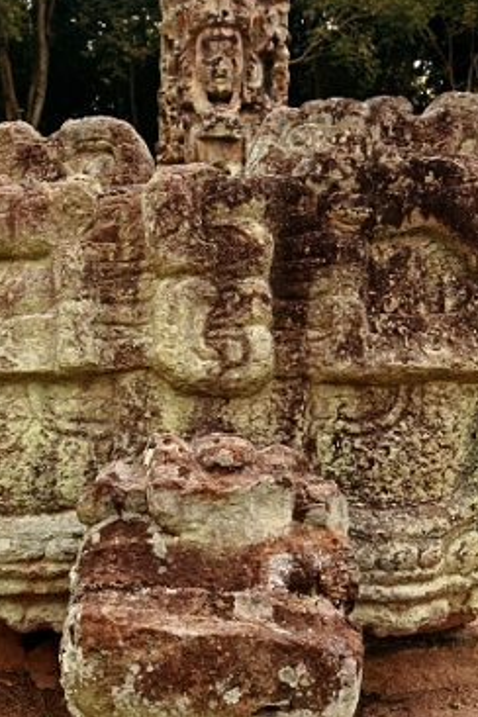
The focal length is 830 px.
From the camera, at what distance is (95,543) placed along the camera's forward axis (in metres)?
1.77

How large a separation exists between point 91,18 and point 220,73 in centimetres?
1271

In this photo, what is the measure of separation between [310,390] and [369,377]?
16 centimetres

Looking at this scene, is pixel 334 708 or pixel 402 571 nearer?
pixel 334 708

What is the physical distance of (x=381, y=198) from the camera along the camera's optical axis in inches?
86.6

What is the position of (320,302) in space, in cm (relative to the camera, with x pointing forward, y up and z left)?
(219, 14, -21)

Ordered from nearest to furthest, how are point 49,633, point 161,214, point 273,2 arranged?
1. point 161,214
2. point 49,633
3. point 273,2

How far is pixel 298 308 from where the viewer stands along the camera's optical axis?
86.5 inches

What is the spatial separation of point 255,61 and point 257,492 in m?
6.73

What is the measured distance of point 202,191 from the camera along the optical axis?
2.16 metres

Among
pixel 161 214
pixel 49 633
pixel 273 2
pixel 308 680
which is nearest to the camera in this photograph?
pixel 308 680

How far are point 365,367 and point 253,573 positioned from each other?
680mm

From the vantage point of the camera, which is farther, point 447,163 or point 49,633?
point 49,633

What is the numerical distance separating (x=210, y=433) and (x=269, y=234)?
0.54 m

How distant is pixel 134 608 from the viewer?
5.21 ft

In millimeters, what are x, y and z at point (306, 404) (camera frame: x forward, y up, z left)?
(2216, -124, -178)

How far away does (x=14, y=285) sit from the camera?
220 cm

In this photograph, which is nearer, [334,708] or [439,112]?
[334,708]

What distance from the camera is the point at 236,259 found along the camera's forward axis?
214 centimetres

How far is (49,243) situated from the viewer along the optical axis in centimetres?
219

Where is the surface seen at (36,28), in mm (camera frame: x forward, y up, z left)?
(18006, 7012, 4338)

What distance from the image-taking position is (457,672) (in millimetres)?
2626

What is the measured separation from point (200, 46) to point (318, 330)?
605cm
